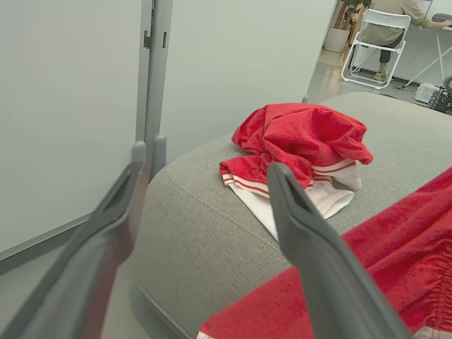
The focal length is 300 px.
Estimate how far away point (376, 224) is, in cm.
22.0
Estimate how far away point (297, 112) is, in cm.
40.5
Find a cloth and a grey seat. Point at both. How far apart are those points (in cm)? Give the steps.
Cloth: pixel (301, 135), depth ≈ 38.3 cm
Grey seat: pixel (207, 256), depth ≈ 39.6 cm
Gap in the image plane ≈ 19.8 cm
Depth gap = 39.6 - 38.3 = 1.3 cm
Straight-line distance = √(gap in the image plane² + depth gap²) = √(19.8² + 1.3²) = 19.8 cm
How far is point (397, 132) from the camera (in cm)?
69.3
